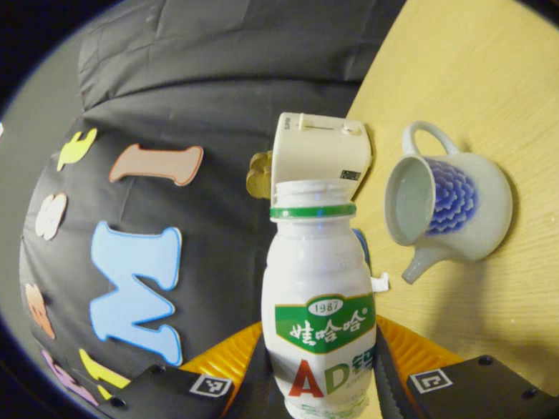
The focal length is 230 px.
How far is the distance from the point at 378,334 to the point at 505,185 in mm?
123

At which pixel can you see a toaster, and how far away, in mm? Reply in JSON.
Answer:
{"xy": [322, 149], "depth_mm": 317}

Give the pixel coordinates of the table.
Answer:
[537,103]

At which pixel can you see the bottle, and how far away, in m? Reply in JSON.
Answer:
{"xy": [318, 296], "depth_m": 0.082}

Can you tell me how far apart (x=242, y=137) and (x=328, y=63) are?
313mm

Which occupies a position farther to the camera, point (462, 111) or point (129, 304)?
point (129, 304)

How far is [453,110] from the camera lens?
0.470ft

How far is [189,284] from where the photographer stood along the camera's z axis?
0.462 m

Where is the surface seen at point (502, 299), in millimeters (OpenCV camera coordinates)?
(139, 65, 81)

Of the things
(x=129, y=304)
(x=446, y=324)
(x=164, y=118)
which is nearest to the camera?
(x=446, y=324)

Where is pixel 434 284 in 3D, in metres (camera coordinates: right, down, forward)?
(0.137, 0.077, 0.161)

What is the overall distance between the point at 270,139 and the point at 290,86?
16.3 cm

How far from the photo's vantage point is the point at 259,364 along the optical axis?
0.082 metres

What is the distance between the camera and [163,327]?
417mm

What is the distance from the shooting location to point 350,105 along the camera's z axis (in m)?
0.507

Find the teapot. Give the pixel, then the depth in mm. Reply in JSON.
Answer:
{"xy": [451, 206], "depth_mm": 89}

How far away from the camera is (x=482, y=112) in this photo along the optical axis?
10.7 cm

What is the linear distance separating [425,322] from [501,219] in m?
0.139

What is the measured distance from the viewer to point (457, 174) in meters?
0.093

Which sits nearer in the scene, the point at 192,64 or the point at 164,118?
the point at 192,64

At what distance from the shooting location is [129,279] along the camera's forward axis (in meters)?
0.454
